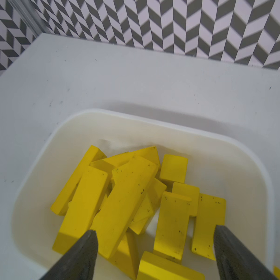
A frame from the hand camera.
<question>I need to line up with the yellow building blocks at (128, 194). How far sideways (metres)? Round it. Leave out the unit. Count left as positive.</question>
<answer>0.02</answer>
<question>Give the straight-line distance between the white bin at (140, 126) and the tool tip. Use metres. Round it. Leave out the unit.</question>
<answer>0.12</answer>
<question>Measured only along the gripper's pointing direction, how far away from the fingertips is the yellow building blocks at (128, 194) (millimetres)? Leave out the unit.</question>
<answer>59</answer>
